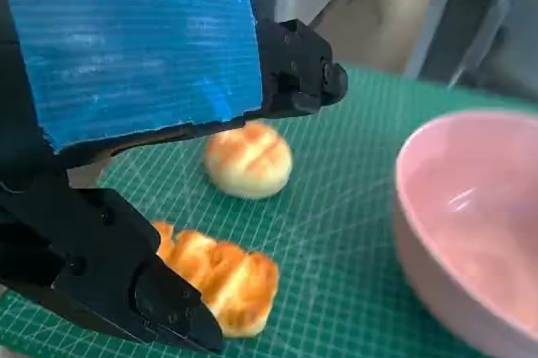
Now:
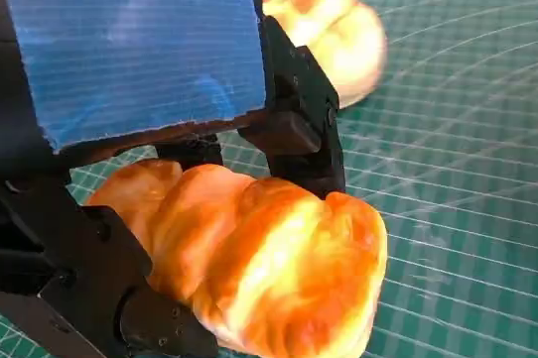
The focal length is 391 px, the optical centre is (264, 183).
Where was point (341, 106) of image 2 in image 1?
[267, 196]
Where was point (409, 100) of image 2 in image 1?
[304, 196]
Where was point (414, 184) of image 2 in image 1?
[303, 244]
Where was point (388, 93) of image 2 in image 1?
[293, 191]
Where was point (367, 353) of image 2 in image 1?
[279, 331]
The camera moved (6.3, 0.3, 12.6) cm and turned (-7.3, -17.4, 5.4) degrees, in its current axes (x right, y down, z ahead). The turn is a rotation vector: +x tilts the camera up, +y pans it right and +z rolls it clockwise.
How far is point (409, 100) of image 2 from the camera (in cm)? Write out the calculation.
In image 1: (304, 196)
Lens distortion: small
Corrected for the turn = (304, 196) rotated by (7.3, 17.4, -5.4) degrees = (431, 135)
Disparity in y = 135 − 100 = 35 px
Pixels from centre = 135 − 183 = -48 px
Depth = (focal length × move down − pixels from centre × move ahead) / disparity = (391 × 0.3 − (-48) × 12.6) / 35 = (117.3 − (-604.8)) / 35 = 722.1 / 35 = 20.6 cm
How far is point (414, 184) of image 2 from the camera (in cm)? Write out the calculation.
In image 1: (303, 244)
Lens distortion: small
Corrected for the turn = (303, 244) rotated by (7.3, 17.4, -5.4) degrees = (433, 186)
Disparity in x = 433 − 414 = 19 px
Pixels from centre = 433 − 264 = 169 px
Depth = (focal length × move right − pixels from centre × move ahead) / disparity = (391 × 6.3 − 169 × 12.6) / 19 = (2463.3 − 2129.4) / 19 = 333.9 / 19 = 17.6 cm
